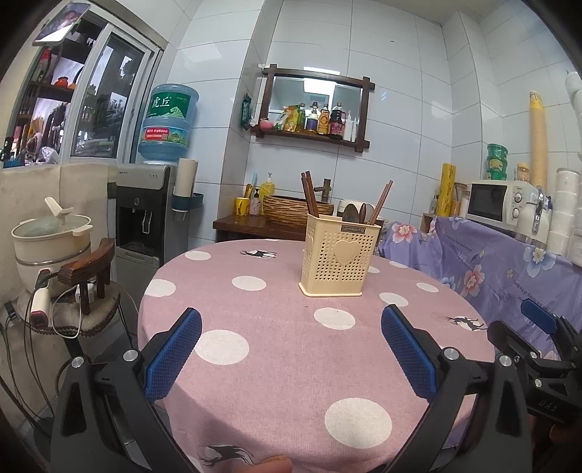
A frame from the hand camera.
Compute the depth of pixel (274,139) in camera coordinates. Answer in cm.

136.5 cm.

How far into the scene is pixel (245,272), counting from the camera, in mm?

Somewhere near 499 mm.

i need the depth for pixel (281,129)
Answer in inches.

Approximately 49.7 in.

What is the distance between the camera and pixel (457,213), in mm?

Its depth is about 1114 mm.

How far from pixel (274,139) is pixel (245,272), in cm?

~114.9 cm

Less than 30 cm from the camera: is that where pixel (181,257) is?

No.

